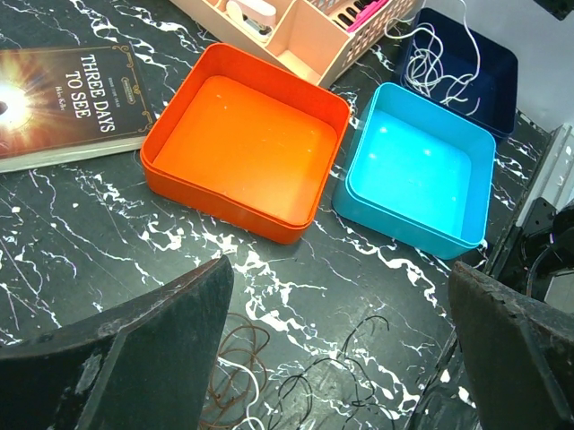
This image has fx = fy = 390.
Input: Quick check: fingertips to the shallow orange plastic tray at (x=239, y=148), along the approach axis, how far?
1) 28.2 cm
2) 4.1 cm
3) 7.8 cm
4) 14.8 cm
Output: 1)
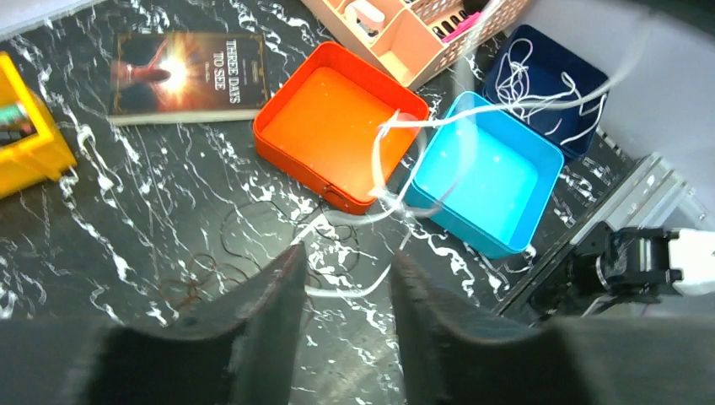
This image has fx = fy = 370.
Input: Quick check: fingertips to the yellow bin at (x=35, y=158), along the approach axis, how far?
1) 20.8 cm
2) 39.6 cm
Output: 1)
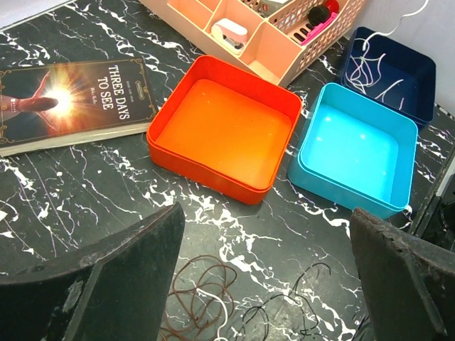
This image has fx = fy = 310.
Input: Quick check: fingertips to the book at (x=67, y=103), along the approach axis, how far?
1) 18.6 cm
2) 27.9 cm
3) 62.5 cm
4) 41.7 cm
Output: 2)
